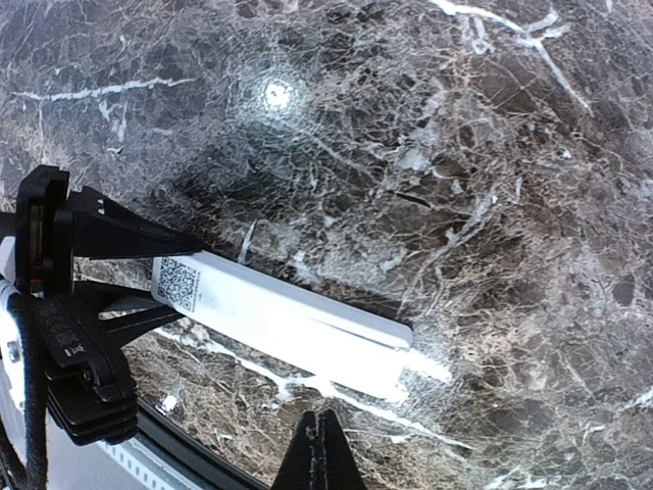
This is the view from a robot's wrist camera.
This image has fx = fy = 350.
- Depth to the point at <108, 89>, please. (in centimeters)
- about 20.9 centimeters
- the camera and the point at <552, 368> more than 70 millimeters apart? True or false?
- true
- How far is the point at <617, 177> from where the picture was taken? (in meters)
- about 0.127 meters
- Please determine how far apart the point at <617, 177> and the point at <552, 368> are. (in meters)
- about 0.105 meters
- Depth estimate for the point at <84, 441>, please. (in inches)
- about 2.9 inches
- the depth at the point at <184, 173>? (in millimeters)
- about 198 millimeters
